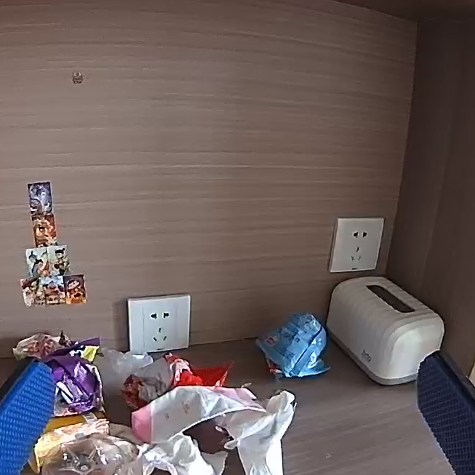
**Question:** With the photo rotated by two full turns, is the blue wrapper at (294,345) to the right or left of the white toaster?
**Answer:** left

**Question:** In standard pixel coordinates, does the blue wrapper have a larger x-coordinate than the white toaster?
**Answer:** no

